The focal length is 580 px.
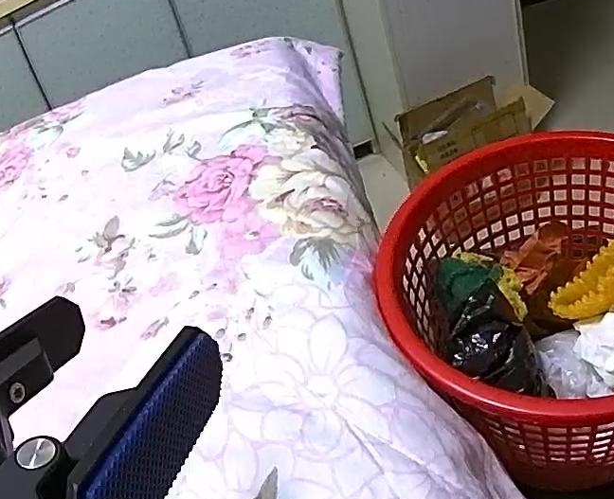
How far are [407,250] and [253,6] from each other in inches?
43.33

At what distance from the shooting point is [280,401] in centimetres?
24.8

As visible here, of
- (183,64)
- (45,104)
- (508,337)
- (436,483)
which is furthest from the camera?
(45,104)

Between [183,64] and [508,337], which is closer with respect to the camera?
[508,337]

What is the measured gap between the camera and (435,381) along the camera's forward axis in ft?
0.82

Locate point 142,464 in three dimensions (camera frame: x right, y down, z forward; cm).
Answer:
(-2.8, 3.5, 8.7)

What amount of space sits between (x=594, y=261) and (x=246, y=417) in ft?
0.68

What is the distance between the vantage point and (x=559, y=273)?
0.33 m

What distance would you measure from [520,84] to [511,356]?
1.13 m

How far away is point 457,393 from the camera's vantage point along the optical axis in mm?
244

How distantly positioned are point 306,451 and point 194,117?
1.087 feet

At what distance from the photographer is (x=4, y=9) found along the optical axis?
1.10 metres

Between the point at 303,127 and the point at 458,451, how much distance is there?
0.892 ft

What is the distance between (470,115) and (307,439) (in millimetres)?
1058

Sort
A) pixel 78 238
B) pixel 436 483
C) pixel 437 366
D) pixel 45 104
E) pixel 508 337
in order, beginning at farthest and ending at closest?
pixel 45 104 > pixel 78 238 > pixel 508 337 > pixel 437 366 > pixel 436 483

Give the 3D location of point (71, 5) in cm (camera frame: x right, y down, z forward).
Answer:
(-55.0, -50.7, 114.2)

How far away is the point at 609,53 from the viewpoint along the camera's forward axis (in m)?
1.65

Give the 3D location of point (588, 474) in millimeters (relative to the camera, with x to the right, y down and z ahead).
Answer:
(165, 147, 314)

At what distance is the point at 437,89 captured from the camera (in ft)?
4.01

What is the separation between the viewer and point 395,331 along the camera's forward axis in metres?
0.27

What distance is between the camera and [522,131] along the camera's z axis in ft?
3.73

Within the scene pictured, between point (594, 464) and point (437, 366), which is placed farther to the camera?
point (594, 464)

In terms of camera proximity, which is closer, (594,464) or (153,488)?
(153,488)
